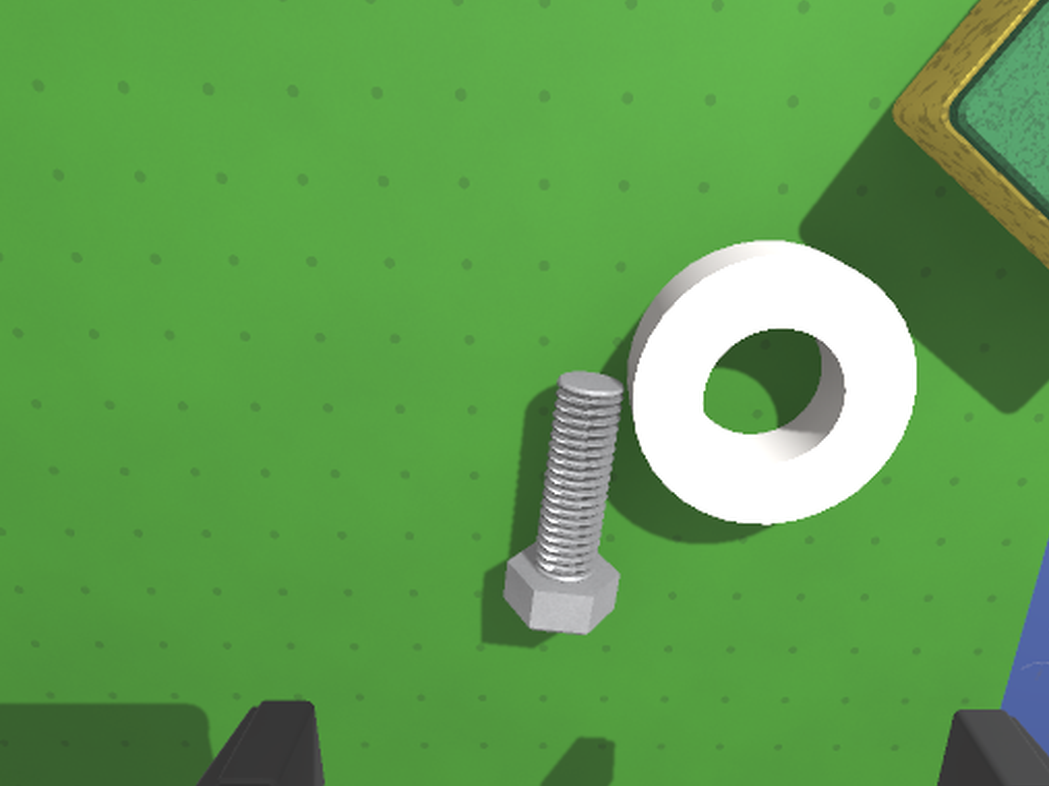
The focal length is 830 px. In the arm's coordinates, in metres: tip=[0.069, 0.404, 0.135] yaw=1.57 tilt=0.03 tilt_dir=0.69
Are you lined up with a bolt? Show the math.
Bolt: at (572, 514)
Spot straight below the gripper: (605, 484)
Offset right in the picture ~ -0.009 m
Offset up in the picture ~ 0.001 m
Picture right, in the arm's axes = (cos(yaw), sin(yaw)) = (cos(1.57), sin(1.57)) = (0.001, 1.000)
Picture up, in the arm's axes = (-sin(yaw), cos(yaw)) = (-1.000, 0.001)
Move = offset right * picture right + offset up * picture up = -0.009 * (0.001, 1.000) + 0.001 * (-1.000, 0.001) = (-0.001, -0.009) m
New position = tip + move = (0.069, 0.404) + (-0.001, -0.009) = (0.068, 0.395) m
Length of the move = sqrt((-0.001)**2 + (-0.009)**2) = 0.009 m
Lined up (within 0.02 m)? 0.009 < 0.02, so yes
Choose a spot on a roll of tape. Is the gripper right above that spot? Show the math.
Roll of tape: at (822, 433)
Spot straight below the gripper: (605, 484)
Offset right in the picture ~ 0.049 m
Offset up in the picture ~ 0.020 m
Picture right, in the arm's axes = (cos(yaw), sin(yaw)) = (cos(1.57), sin(1.57)) = (0.001, 1.000)
Picture up, in the arm's axes = (-sin(yaw), cos(yaw)) = (-1.000, 0.001)
Move = offset right * picture right + offset up * picture up = 0.049 * (0.001, 1.000) + 0.020 * (-1.000, 0.001) = (-0.020, 0.049) m
New position = tip + move = (0.069, 0.404) + (-0.020, 0.049) = (0.049, 0.453) m
Length of the move = sqrt((-0.020)**2 + 0.049**2) = 0.053 m
Lined up (within 0.02 m)? 0.053 >= 0.02, so no
